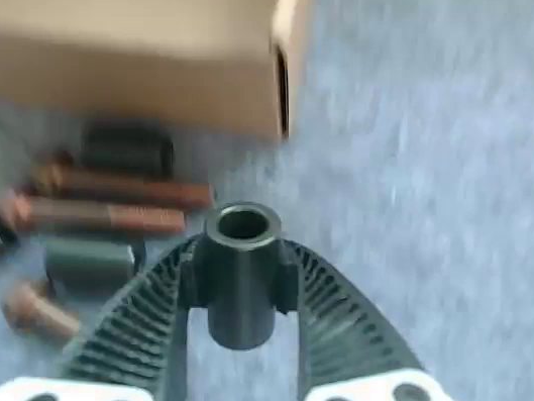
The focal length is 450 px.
Please work out how wide the short dark metal sleeve at [238, 247] is.
=> roughly 1.9 cm
The short dark metal sleeve at [238, 247] — real length?
=> roughly 3.8 cm
dist the cardboard box at [169, 22] to the short dark metal sleeve at [238, 247]?
=> roughly 18.2 cm
